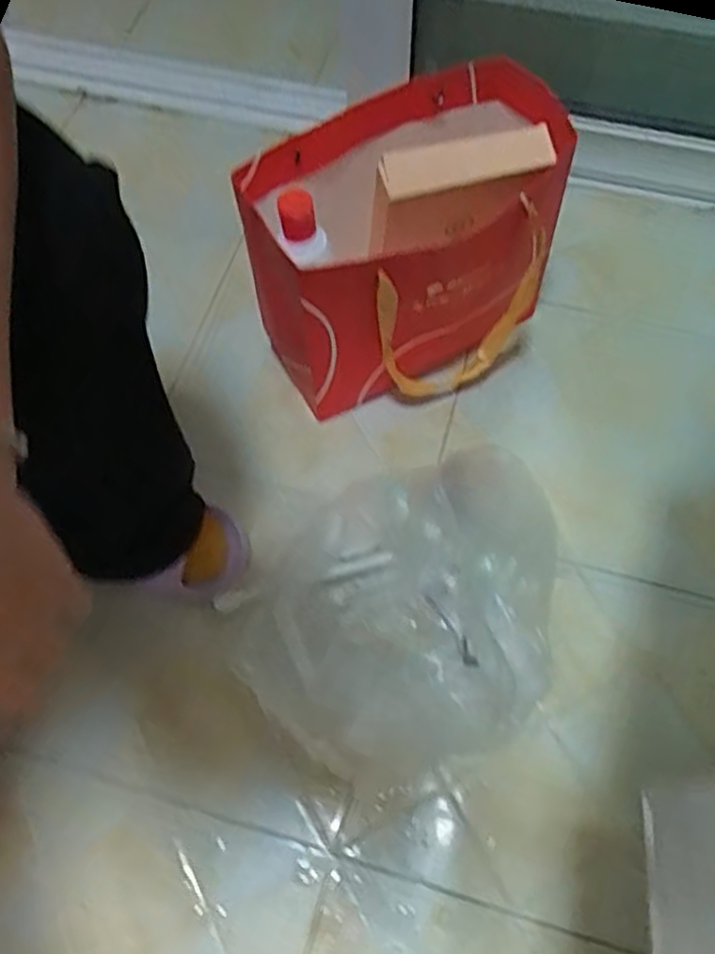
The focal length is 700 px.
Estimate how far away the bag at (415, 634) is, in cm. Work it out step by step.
Endpoints: (401, 471), (399, 768)
Real size ≈ 25.5 cm
Size in the image = √((401 − 399)² + (768 − 471)²) = 297 px
Depth = focal length × real size ÷ size in the image = 700 × 25.5 ÷ 297 = 60.1 cm
